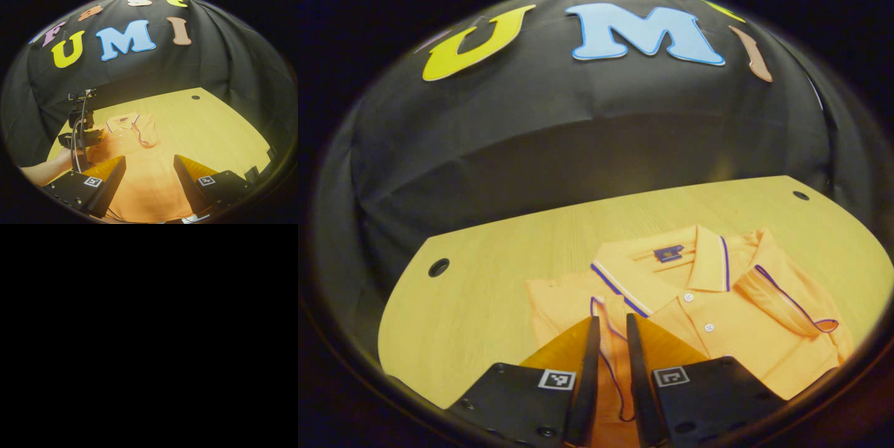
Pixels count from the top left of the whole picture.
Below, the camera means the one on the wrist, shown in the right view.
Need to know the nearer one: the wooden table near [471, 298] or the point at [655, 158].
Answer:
The wooden table near [471, 298].
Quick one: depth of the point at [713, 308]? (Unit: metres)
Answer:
0.153 m.
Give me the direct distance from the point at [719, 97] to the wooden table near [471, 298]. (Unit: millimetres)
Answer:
660 mm.
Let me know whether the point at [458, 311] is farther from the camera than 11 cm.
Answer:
Yes.
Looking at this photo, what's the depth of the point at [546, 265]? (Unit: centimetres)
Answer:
26.3 cm.
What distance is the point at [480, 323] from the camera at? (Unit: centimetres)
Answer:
17.8 cm.
